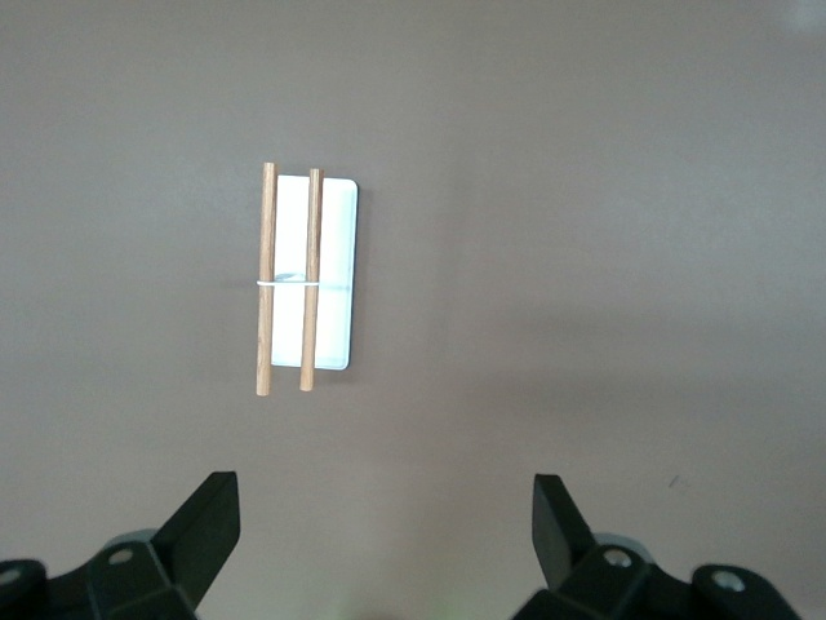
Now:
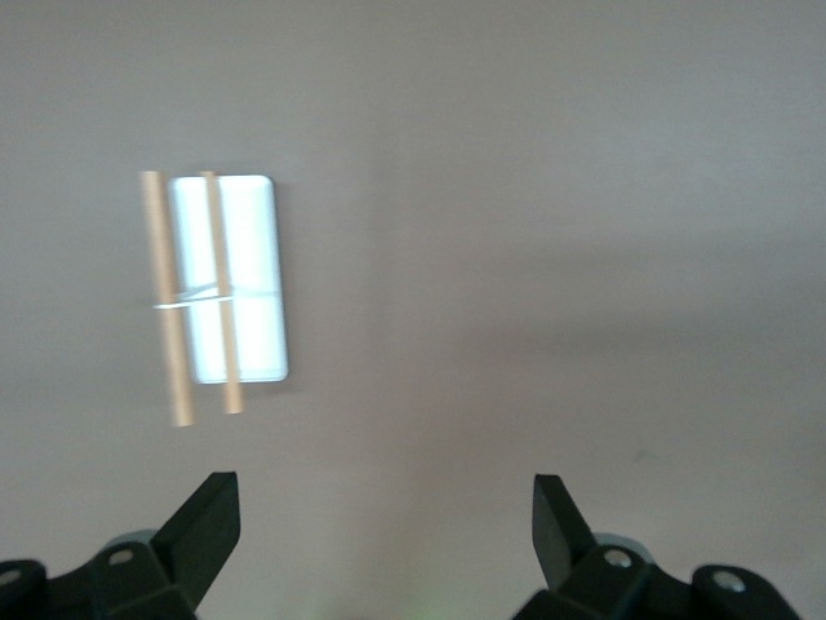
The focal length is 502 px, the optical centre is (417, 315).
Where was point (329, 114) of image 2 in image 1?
[418, 132]
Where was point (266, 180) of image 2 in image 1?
[353, 185]
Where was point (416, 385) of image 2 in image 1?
[467, 389]
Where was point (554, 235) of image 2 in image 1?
[610, 262]
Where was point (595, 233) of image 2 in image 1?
[649, 264]
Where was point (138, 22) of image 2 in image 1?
[261, 38]
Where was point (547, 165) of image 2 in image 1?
[610, 198]
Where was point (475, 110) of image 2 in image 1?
[549, 141]
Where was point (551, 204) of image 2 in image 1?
[611, 233]
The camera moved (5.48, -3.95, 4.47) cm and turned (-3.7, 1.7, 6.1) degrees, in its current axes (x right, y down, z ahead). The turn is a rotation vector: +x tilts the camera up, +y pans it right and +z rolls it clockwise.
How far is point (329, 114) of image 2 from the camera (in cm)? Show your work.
Match in image 1: (418, 132)
Lens distortion: small
With the camera's turn undone = (418, 132) rotated by (3.7, -1.7, -6.1) degrees = (381, 96)
Disparity in x = 381 - 329 = 52 px
Pixels from centre = 381 - 417 = -36 px
Depth = (focal length * move right - pixels from centre * move ahead) / disparity = (502 * 5.48 - (-36) * 4.47) / 52 = (2750.96 - (-160.92)) / 52 = 2911.88 / 52 = 56.0 cm
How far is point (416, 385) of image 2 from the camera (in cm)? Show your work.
Match in image 1: (467, 389)
Lens distortion: small
With the camera's turn undone = (467, 389) rotated by (3.7, -1.7, -6.1) degrees = (458, 351)
Disparity in x = 458 - 416 = 42 px
Pixels from centre = 458 - 417 = 41 px
Depth = (focal length * move right - pixels from centre * move ahead) / disparity = (502 * 5.48 - 41 * 4.47) / 42 = (2750.96 - 183.27) / 42 = 2567.69 / 42 = 61.1 cm
